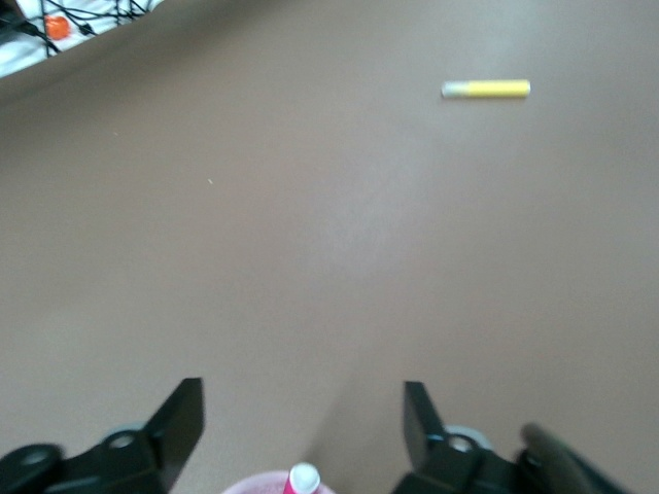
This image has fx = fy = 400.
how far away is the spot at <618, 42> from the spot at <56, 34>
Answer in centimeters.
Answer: 87.6
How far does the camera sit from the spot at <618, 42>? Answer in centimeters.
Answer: 67.0
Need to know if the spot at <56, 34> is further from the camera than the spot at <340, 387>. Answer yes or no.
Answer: Yes
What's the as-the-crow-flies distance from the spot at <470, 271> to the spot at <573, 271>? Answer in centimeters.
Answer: 11.1
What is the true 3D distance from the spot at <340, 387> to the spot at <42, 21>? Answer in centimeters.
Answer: 63.3
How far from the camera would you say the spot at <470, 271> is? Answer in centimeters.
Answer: 39.7
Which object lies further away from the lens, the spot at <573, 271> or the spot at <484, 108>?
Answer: spot at <484, 108>
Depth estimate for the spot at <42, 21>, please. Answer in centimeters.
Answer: 54.9
